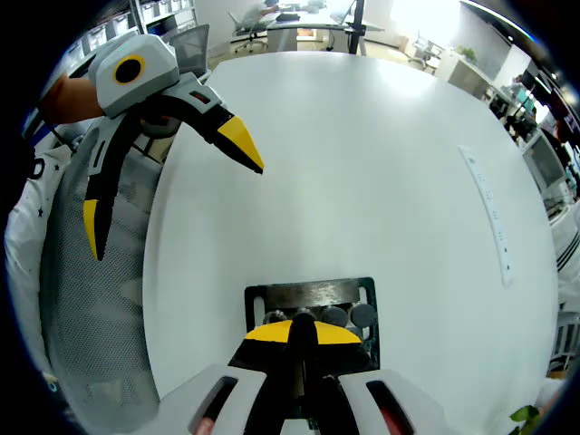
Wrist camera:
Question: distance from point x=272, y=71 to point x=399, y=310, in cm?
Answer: Close to 54.7cm.

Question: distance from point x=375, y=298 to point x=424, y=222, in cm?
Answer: Close to 12.7cm.

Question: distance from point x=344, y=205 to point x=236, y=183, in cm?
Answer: Close to 14.1cm.

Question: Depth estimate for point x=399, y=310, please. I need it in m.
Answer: Roughly 0.186m.

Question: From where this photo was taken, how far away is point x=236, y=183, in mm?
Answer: That's 240mm.

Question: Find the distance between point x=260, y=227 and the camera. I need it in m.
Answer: Approximately 0.220m.

